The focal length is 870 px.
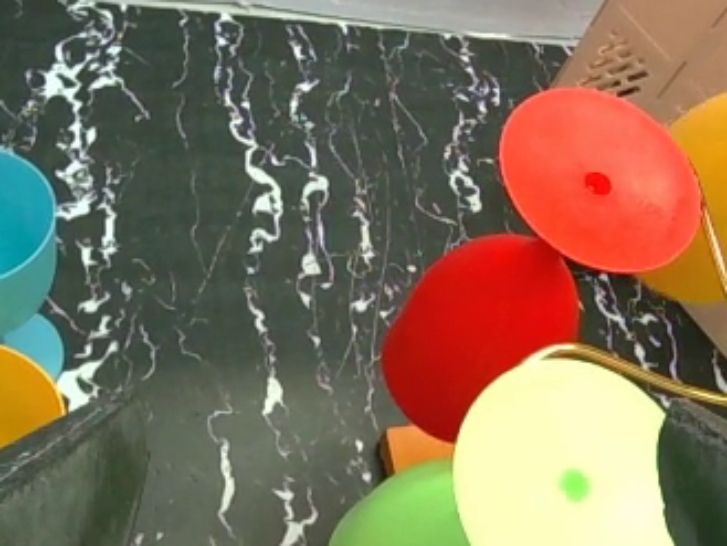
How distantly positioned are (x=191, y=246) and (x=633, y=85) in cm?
36.0

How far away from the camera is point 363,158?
0.716m

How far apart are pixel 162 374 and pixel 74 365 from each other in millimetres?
56

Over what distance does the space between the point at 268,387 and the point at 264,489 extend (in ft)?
0.233

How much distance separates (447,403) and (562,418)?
144 millimetres

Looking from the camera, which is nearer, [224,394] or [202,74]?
[224,394]

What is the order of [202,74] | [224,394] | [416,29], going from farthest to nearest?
[416,29]
[202,74]
[224,394]

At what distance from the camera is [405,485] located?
1.072ft

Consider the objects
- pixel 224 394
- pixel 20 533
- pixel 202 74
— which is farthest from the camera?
pixel 202 74

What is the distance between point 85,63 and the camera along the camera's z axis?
0.695m

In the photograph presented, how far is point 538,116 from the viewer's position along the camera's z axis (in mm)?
300

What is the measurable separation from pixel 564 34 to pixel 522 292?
0.581 meters

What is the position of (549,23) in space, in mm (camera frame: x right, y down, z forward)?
(182, -244, 847)

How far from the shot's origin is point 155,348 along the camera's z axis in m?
0.589

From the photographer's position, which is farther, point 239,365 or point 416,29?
point 416,29

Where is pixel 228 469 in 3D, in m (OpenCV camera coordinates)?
(-0.086, 0.127, 0.559)

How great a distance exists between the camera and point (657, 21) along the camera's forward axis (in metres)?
0.629

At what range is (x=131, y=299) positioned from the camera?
1.977ft

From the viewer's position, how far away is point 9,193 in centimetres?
46.1

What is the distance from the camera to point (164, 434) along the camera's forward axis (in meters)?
0.561

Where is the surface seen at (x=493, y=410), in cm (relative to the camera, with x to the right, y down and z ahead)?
(3.7, 3.8, 23.9)

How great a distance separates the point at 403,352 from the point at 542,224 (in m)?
0.148

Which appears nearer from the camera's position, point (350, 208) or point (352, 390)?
point (352, 390)
